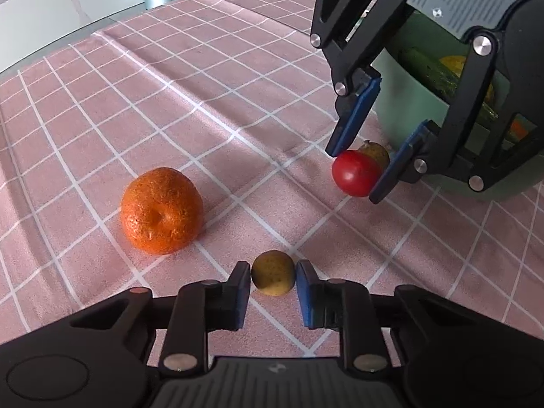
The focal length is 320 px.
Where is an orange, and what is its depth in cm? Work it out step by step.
Location: (162, 204)
Edges: (142, 174), (180, 249)
Size in pixels = √((180 − 142)² + (249 − 174)²) = 84 px
True size ≈ 4.4 cm
Distance from the camera = focal length × true size ÷ size in pixels = 320 × 4.4 ÷ 84 = 16.8 cm
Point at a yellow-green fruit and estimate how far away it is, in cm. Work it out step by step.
Location: (273, 268)
Edges: (273, 250), (273, 296)
Size in pixels = 296 − 250 = 46 px
True size ≈ 2.3 cm
Distance from the camera = focal length × true size ÷ size in pixels = 320 × 2.3 ÷ 46 = 16.0 cm
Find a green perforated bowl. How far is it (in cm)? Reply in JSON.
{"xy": [406, 104], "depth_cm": 19.1}
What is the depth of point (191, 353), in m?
0.063
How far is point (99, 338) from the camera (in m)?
0.062
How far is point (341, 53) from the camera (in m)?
0.141
